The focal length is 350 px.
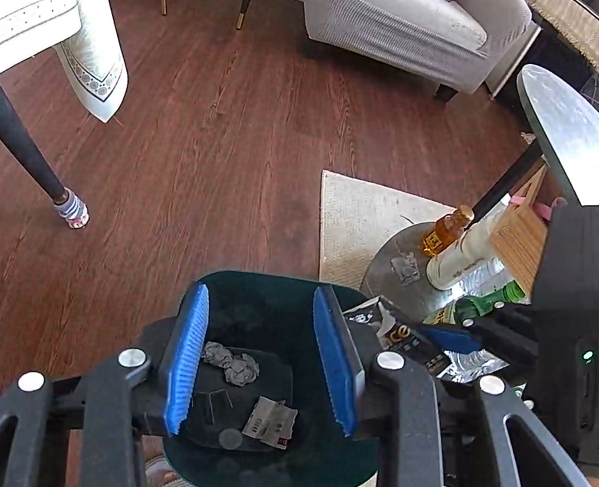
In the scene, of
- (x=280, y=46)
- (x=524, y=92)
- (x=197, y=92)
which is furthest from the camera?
(x=280, y=46)

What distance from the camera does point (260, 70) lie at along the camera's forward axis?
98.9 cm

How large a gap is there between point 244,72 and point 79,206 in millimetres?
649

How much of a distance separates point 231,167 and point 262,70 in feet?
1.394

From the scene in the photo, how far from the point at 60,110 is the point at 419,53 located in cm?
109.0

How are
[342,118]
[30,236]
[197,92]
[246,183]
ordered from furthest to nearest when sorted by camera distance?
1. [342,118]
2. [197,92]
3. [246,183]
4. [30,236]

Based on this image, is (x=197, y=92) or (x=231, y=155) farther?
(x=197, y=92)

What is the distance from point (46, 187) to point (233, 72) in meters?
0.681

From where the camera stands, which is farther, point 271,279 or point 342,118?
point 342,118

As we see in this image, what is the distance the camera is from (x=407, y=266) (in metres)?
0.611

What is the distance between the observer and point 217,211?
706 mm

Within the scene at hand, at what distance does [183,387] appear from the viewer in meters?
0.081

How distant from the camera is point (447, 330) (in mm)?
211

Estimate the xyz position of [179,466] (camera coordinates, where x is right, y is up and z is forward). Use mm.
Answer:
(-100, -207, 260)

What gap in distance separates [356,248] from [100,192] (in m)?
0.561

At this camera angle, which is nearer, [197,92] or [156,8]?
[197,92]

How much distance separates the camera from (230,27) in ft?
3.530

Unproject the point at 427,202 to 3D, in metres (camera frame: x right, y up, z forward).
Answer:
(0.350, 0.104, 0.910)

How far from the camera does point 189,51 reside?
0.946 m

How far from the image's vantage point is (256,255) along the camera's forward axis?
68.7 cm

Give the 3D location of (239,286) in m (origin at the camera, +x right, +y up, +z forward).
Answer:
(-0.063, -0.046, 0.373)

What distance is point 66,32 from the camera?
0.224 meters

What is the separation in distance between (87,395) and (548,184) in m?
0.504
